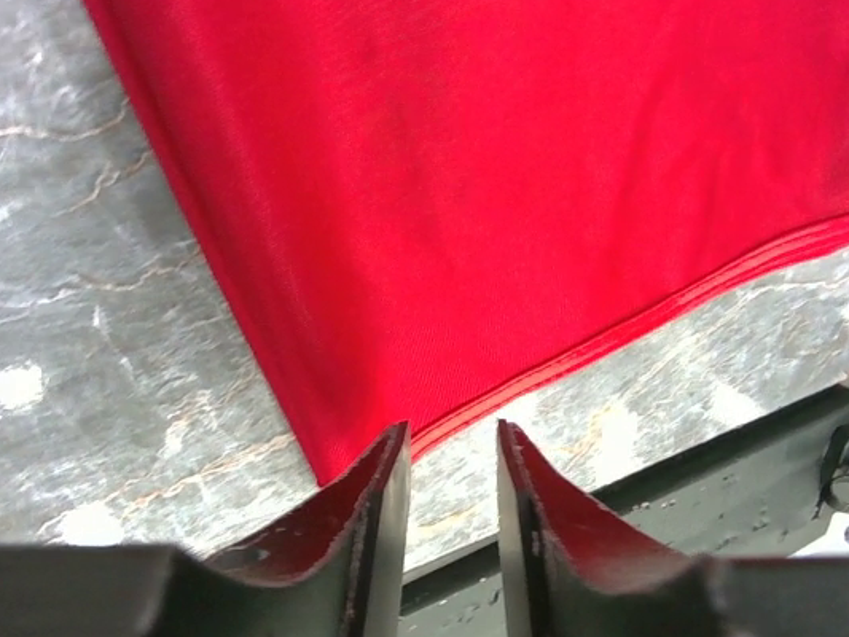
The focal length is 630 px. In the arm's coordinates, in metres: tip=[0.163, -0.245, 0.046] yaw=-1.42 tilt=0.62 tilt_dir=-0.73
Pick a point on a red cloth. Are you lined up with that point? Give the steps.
Red cloth: at (451, 183)
Going straight down, the gripper lands at: (385, 369)
Offset right in the image ≈ 0.021 m
Offset up in the image ≈ 0.050 m
Image right, in the arm's axes = (cos(yaw), sin(yaw)) = (cos(-1.42), sin(-1.42)) = (0.150, -0.989)
Image up, in the arm's axes = (-sin(yaw), cos(yaw)) = (0.989, 0.150)
Move = offset right × image right + offset up × image up = 0.021 × (0.150, -0.989) + 0.050 × (0.989, 0.150) = (0.053, -0.013) m
Target = tip + move = (0.163, -0.245) + (0.053, -0.013) = (0.216, -0.258) m
Length of the move = √(0.053² + (-0.013)²) = 0.055 m
Lined up (within 0.02 m)? 0.055 ≥ 0.02, so no
